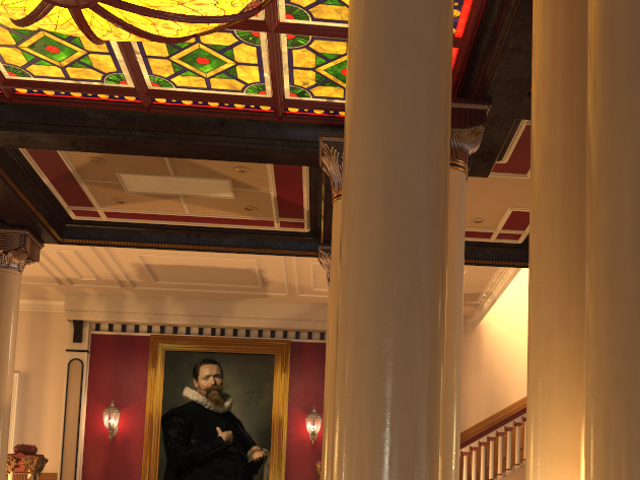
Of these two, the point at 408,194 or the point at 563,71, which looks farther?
the point at 563,71

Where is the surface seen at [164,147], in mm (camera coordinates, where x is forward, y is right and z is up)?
(9432, -1534, 859)

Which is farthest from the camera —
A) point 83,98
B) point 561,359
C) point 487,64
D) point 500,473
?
point 500,473

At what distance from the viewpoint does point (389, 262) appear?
2745 mm

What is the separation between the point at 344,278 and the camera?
9.29ft

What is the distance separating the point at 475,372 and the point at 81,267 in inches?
286

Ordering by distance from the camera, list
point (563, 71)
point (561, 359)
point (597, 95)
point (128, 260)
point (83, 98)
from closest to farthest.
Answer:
1. point (597, 95)
2. point (561, 359)
3. point (563, 71)
4. point (83, 98)
5. point (128, 260)

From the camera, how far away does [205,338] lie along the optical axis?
54.5ft

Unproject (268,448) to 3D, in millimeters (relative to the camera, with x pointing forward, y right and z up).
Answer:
(15977, -955, -3746)

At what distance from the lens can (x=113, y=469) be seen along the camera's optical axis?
15.9 meters

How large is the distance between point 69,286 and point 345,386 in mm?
14096

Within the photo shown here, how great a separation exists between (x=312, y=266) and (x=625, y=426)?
1165 centimetres

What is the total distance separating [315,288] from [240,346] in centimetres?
207

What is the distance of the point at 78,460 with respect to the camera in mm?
15824

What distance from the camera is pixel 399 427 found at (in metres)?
2.58

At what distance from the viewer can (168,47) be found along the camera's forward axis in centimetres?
823

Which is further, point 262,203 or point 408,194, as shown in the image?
point 262,203

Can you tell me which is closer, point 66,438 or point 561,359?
point 561,359

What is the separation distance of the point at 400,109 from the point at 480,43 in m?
5.08

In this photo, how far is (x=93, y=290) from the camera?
53.3 ft

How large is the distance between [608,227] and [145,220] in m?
10.0

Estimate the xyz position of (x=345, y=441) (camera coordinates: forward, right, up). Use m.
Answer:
(2.63, 0.07, -0.60)

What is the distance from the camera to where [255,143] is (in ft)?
30.5
